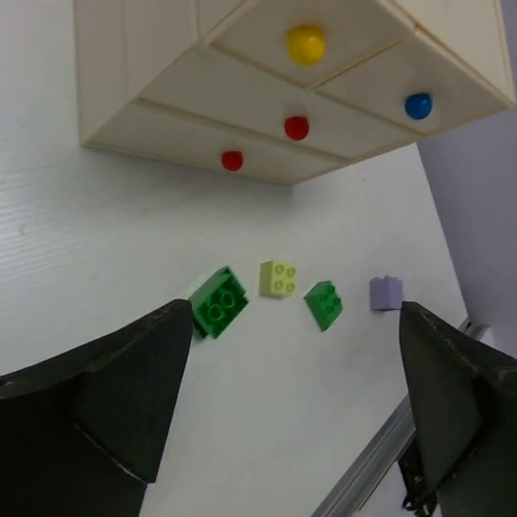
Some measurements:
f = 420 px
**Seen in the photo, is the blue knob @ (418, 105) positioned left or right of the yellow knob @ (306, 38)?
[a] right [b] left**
[a]

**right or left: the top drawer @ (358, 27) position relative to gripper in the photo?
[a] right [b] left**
[a]

